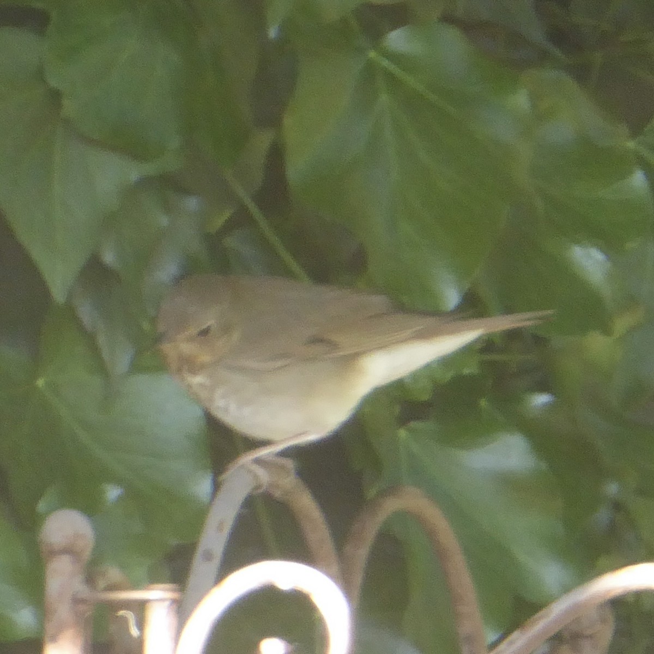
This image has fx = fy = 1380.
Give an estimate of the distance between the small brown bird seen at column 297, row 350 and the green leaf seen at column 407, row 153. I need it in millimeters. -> 116
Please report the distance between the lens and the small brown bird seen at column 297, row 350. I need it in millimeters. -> 615
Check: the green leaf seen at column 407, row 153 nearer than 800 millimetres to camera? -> yes
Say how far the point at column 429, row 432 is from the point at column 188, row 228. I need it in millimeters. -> 142
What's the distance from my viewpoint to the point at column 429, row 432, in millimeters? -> 616
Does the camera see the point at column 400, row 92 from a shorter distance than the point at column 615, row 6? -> yes
